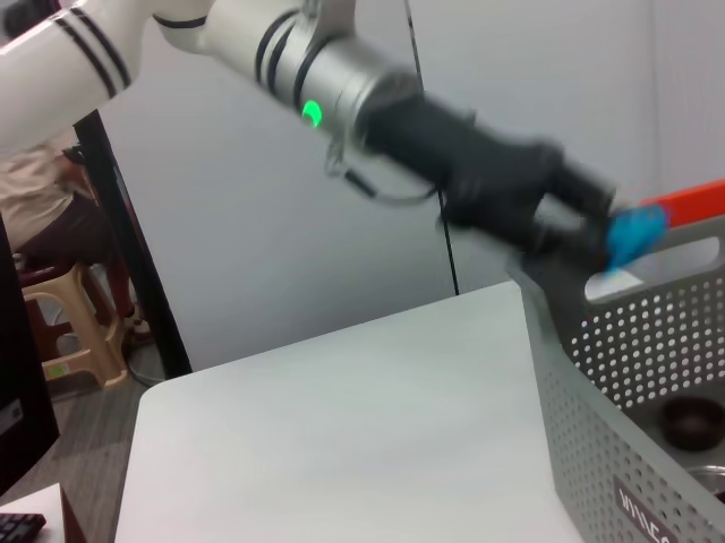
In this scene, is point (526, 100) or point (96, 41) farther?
point (526, 100)

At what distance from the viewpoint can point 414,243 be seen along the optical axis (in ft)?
2.981

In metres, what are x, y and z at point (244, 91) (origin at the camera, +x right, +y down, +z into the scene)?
(-0.146, -0.217, 0.805)

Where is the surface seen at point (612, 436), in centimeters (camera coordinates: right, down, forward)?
(12.6, 8.3, 35.8)

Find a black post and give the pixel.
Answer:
[125,242]

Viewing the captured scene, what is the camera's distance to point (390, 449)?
603mm

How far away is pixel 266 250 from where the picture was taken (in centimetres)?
88.7

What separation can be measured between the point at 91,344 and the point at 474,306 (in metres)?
1.666

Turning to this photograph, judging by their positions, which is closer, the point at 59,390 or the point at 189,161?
the point at 189,161

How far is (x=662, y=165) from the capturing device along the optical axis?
839 millimetres

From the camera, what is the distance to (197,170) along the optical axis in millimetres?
838

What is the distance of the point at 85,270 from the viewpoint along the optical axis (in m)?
2.211

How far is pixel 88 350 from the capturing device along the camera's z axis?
214.6 cm

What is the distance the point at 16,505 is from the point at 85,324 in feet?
3.830

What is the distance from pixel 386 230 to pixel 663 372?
432 mm

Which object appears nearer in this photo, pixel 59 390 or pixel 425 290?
pixel 425 290

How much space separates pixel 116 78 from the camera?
434 millimetres

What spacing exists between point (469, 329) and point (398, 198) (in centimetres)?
21.2
